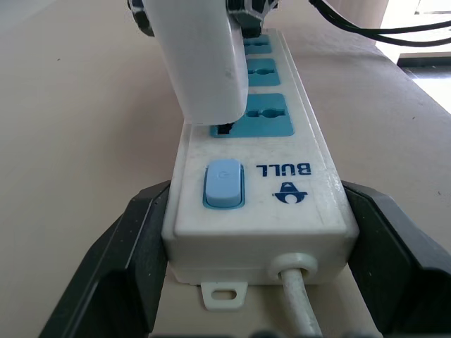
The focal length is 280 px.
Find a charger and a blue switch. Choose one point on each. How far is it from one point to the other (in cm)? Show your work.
Charger: pixel (201, 63), depth ~ 8.2 cm
Blue switch: pixel (223, 184), depth ~ 8.7 cm
Difference in the image plane ~ 3.7 cm
Depth difference = 8.7 - 8.2 = 0.5 cm
Total distance = sqrt(difference in the image plane**2 + depth difference**2) = sqrt(3.7**2 + 0.5**2) = 3.7 cm
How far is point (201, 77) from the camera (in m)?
0.086
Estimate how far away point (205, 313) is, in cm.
9.4
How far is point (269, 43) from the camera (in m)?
0.185
